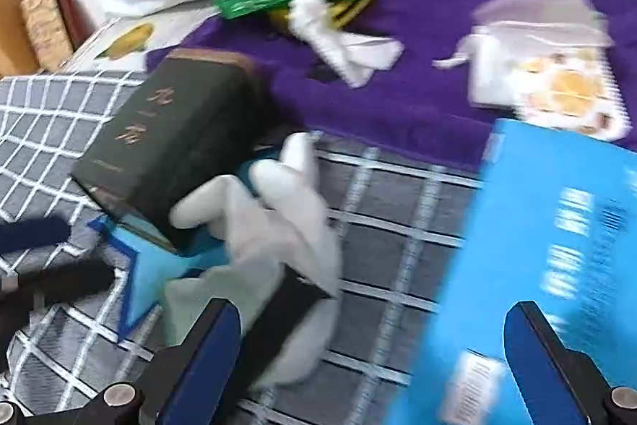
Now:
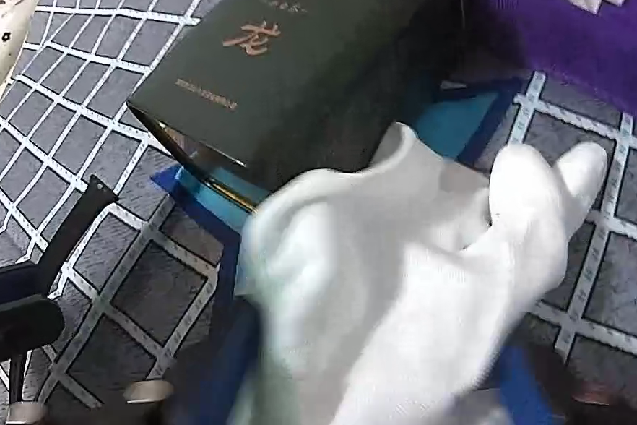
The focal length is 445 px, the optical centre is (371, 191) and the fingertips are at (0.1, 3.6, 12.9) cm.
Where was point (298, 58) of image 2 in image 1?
[152, 144]
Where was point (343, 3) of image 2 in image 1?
[180, 108]
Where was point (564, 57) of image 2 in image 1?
[326, 118]
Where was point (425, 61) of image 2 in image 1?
[240, 134]
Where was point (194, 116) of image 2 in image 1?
[107, 182]
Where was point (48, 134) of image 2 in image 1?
[14, 204]
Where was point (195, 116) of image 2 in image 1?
[107, 182]
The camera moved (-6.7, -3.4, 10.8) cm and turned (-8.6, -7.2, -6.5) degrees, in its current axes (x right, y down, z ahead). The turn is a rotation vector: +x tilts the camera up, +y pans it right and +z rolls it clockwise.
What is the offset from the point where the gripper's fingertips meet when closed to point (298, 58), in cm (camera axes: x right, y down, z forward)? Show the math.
Match in image 1: (152, 144)
Lens distortion: too large to triangulate
Depth by eye ≈ 12.8 cm
Right of the camera ≈ -2.2 cm
Down from the camera ≈ -4.0 cm
Offset = (right, down, depth) − fingertips = (-2.2, -4.0, 12.8) − (0.1, 3.6, 12.9) = (-2.3, -7.6, -0.1) cm
If I closed now, would that point be between the fingertips? no
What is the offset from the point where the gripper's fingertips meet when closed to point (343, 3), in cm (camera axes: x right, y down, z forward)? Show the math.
Match in image 1: (180, 108)
Lens distortion: too large to triangulate
Depth by eye ≈ 13.7 cm
Right of the camera ≈ -0.9 cm
Down from the camera ≈ -6.2 cm
Offset = (right, down, depth) − fingertips = (-0.9, -6.2, 13.7) − (0.1, 3.6, 12.9) = (-1.0, -9.8, 0.8) cm
If I closed now, would that point be between the fingertips? no
